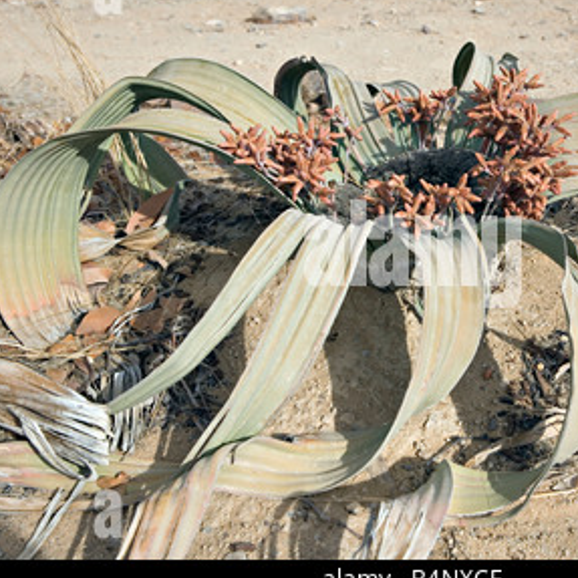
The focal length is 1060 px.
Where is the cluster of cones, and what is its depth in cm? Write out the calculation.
Pixel: (423, 202)
Edge pixels: (222, 150), (564, 150)
Span in pixels = 564 − 222 = 342 px
Actual span ≈ 37.3 cm
Distance from the camera = focal length × actual span / span in pixels = 1060 × 37.3 / 342 = 115.6 cm
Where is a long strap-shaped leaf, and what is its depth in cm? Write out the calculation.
Pixel: (256, 383)
Edge pixels: (148, 556), (357, 226)
Span in pixels = √((357 − 148)² + (556 − 226)²) = 391 px
Actual span ≈ 39.5 cm
Distance from the camera = focal length × actual span / span in pixels = 1060 × 39.5 / 391 = 107.1 cm
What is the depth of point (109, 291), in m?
1.376
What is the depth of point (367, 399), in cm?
122.7
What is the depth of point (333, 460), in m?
1.099
